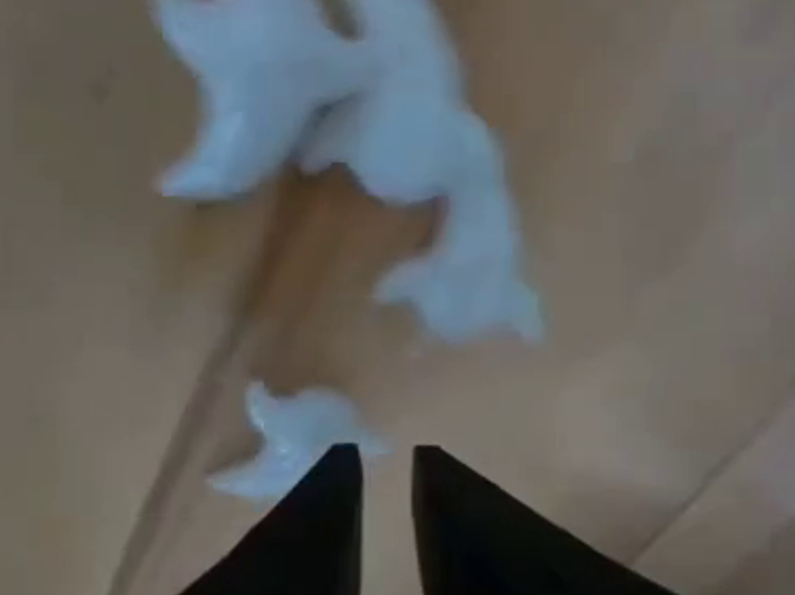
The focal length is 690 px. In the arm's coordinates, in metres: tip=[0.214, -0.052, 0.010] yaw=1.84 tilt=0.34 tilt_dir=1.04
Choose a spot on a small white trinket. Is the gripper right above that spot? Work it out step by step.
Small white trinket: at (287, 433)
Spot straight below the gripper: (361, 399)
Gap right in the image ~ -0.014 m
Gap up in the image ~ -0.002 m
Image right, in the arm's axes = (cos(yaw), sin(yaw)) = (cos(1.84), sin(1.84)) = (-0.266, 0.964)
Image up, in the arm's axes = (-sin(yaw), cos(yaw)) = (-0.964, -0.266)
Move = gap right * image right + gap up * image up = -0.014 * (-0.266, 0.964) + (-0.002) * (-0.964, -0.266) = (0.006, -0.013) m
Target = tip + move = (0.214, -0.052) + (0.006, -0.013) = (0.220, -0.065) m
Distance to move = sqrt(0.006**2 + (-0.013)**2) = 0.014 m
Lined up (within 0.02 m)? 0.014 < 0.02, so yes
